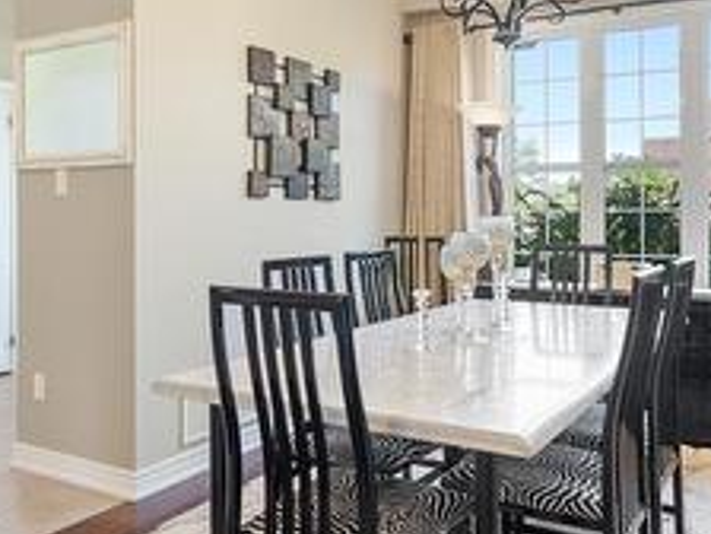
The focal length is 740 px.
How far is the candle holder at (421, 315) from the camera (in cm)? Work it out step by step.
Edge pixels: (421, 287), (421, 350)
Actual size ~ 21.8 cm
Apparent size = 350 - 287 = 63 px
Distance from the camera = focal length * actual size / apparent size = 740 * 21.8 / 63 = 256.1 cm
